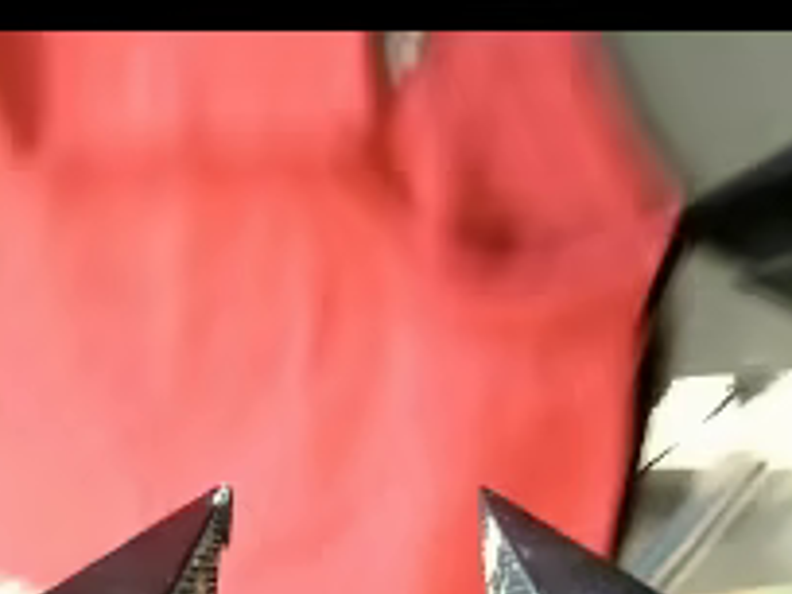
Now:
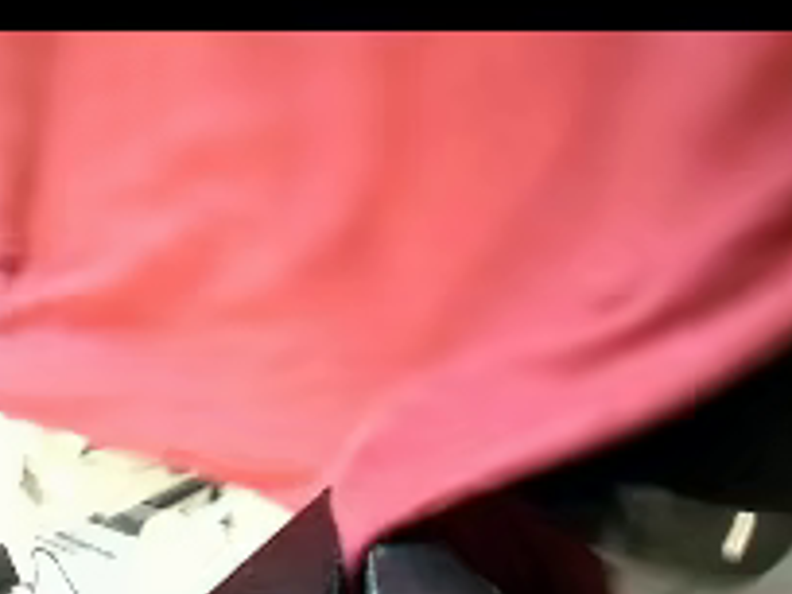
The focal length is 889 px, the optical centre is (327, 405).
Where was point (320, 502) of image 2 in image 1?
on the gripper
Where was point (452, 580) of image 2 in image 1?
on the gripper
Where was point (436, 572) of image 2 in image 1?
on the gripper
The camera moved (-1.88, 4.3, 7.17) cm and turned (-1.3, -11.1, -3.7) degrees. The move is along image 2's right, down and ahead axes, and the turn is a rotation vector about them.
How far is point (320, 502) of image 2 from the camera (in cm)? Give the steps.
Same point in image 1: it moves with the camera, so can't triangulate
Estimated depth ~ 15.9 cm
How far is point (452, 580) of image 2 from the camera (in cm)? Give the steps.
Same point in image 1: it moves with the camera, so can't triangulate
Estimated depth ~ 12.6 cm
